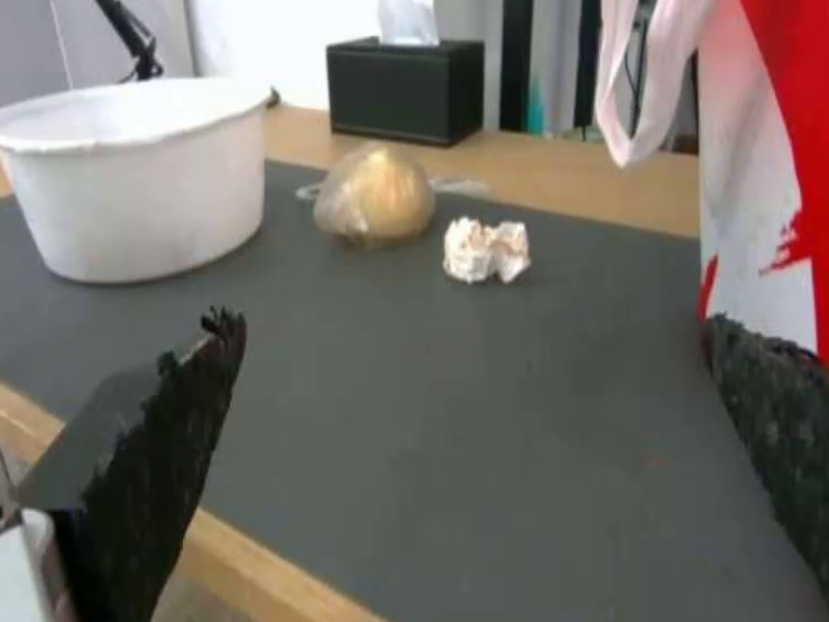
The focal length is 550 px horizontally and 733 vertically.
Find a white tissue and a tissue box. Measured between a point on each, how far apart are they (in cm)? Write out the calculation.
White tissue: pixel (479, 252), depth ≈ 43.0 cm
Tissue box: pixel (420, 94), depth ≈ 74.8 cm
Difference across the image ≈ 20.4 cm
Depth difference = 74.8 - 43.0 = 31.8 cm
Distance = √(difference across the image² + depth difference²) = √(20.4² + 31.8²) = 37.8 cm
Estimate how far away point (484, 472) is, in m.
0.292
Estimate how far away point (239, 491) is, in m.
0.286
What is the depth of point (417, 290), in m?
0.443
